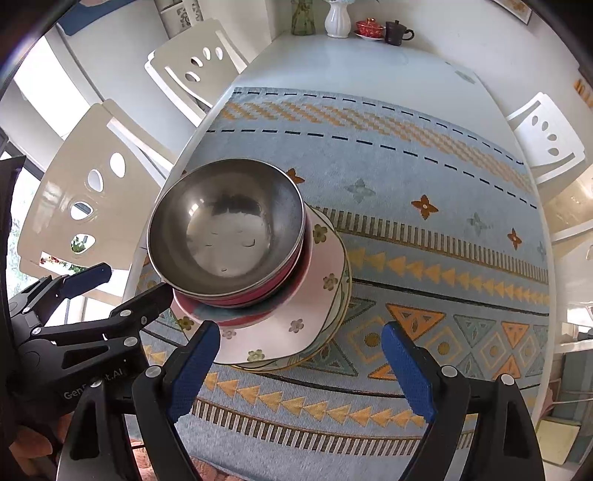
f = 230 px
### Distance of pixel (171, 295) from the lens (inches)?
Looks like 5.4 in.

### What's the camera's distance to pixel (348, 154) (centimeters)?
30.8 cm or so.

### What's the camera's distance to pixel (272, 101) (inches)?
The camera is 14.1 in from pixel (272, 101).

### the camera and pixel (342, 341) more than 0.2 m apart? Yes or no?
Yes.

